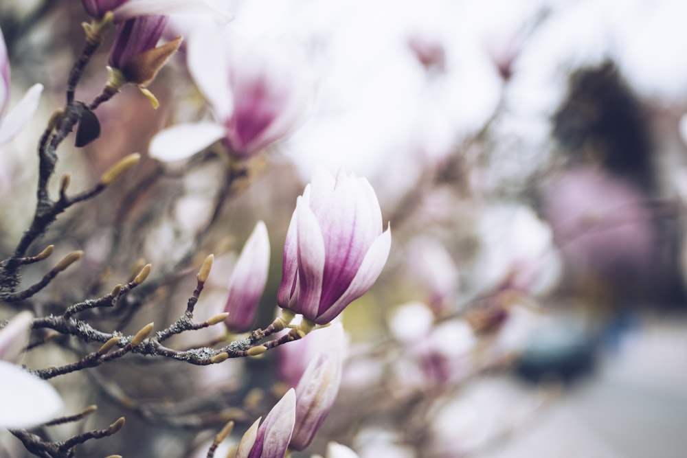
### How far is the out-of-focus flower at (238,96) from the brown bud husk at (149,63)? Use a full sentence.
As the crow flies, the out-of-focus flower at (238,96) to the brown bud husk at (149,63) is 9.2 centimetres.

### Work out how long the brown bud husk at (149,63) is. Use a full sentence.
The span of the brown bud husk at (149,63) along its longest direction is 3.2 centimetres.

### Give your best guess for how wide the out-of-focus flower at (238,96) is. Use a full sentence.
The width across the out-of-focus flower at (238,96) works out to 8.0 centimetres.

### will need to grip the brown bud husk at (149,63), how wide is it
Use a full sentence.
Width-wise, the brown bud husk at (149,63) comes in at 1.3 centimetres.

### Say which is nearer to the lens: the out-of-focus flower at (238,96) or the brown bud husk at (149,63). Use a full sentence.
From the camera's viewpoint, the closer of the out-of-focus flower at (238,96) and the brown bud husk at (149,63) is the brown bud husk.

### What is the Euclidean distance between the pink petal at (362,277) and the white petal at (308,260)? Use a full sentence.
The distance of the pink petal at (362,277) from the white petal at (308,260) is about 2.6 centimetres.

